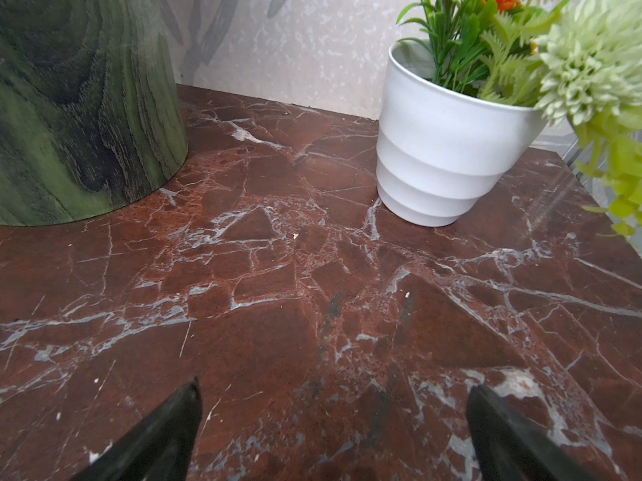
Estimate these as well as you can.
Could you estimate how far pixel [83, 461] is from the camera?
131 millimetres from the camera.
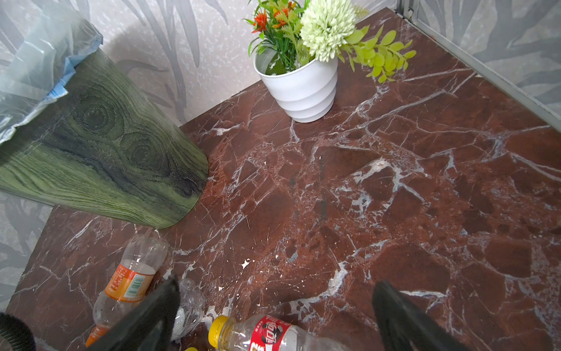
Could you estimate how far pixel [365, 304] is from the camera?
218 millimetres from the camera.
